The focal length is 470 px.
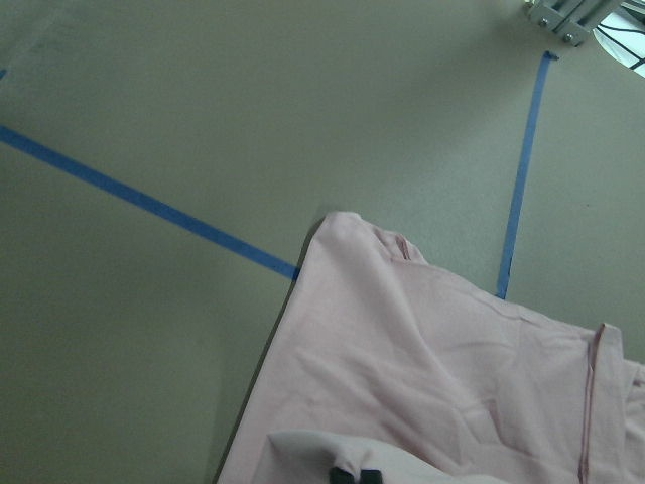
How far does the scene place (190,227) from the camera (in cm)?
32.2

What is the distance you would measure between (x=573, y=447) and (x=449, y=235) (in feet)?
0.60

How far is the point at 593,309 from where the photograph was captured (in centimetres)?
40.1

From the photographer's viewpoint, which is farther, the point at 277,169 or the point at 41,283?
the point at 277,169

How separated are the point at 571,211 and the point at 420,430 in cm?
25.4

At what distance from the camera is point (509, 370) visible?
0.36 metres

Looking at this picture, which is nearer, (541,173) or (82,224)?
(82,224)

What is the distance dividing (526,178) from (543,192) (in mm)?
20

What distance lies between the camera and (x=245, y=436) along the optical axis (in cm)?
28.5

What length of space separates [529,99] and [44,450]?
19.40 inches

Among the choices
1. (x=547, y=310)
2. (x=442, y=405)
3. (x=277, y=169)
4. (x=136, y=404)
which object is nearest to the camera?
(x=136, y=404)

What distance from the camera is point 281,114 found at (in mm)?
375

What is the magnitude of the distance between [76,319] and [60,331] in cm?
1.0

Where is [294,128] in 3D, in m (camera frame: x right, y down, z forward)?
(-0.022, -0.092, 0.373)

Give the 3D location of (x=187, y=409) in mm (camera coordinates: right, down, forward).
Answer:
(-81, 99, 281)

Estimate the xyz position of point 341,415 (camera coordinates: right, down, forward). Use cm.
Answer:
(1.2, 11.2, 30.7)

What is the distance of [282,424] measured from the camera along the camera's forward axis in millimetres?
294

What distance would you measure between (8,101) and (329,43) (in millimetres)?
254

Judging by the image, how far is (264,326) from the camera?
313mm

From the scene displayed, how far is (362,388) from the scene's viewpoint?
318 mm

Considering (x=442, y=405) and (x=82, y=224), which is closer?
(x=82, y=224)

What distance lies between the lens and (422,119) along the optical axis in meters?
0.42

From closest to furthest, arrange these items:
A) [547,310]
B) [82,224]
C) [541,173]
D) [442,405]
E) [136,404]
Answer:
[136,404]
[82,224]
[442,405]
[547,310]
[541,173]
